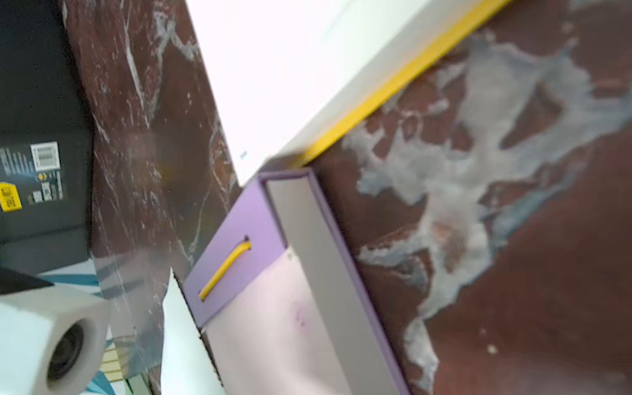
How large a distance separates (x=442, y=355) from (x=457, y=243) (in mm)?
25

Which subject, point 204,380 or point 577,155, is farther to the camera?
point 204,380

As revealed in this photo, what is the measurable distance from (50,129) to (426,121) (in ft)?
1.216

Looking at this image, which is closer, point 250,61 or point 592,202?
point 592,202

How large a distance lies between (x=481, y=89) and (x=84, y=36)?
35.6 cm

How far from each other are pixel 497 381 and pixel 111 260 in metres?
0.471

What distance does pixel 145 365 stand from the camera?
0.421 meters

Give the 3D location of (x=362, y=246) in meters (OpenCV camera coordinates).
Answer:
(0.012, 0.012, 0.105)

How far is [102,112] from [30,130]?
0.063 m

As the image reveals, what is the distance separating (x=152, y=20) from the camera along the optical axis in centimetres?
20.5

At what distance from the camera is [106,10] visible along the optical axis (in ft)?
0.888

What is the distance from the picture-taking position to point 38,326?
11.9cm

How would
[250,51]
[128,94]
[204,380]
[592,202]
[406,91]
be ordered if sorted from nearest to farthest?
[592,202]
[406,91]
[250,51]
[204,380]
[128,94]

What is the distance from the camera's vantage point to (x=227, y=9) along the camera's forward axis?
113 millimetres

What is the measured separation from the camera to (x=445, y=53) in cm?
7.7

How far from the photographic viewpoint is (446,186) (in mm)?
81

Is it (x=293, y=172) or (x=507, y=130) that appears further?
(x=293, y=172)

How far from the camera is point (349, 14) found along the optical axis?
0.251 ft

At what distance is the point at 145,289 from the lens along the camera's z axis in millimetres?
344

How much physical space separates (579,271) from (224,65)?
96 millimetres

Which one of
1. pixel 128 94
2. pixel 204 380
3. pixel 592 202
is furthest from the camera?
pixel 128 94

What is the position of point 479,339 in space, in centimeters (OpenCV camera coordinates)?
(3.2, 2.6, 8.0)

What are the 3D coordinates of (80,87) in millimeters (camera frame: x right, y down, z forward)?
(-208, -89, 392)
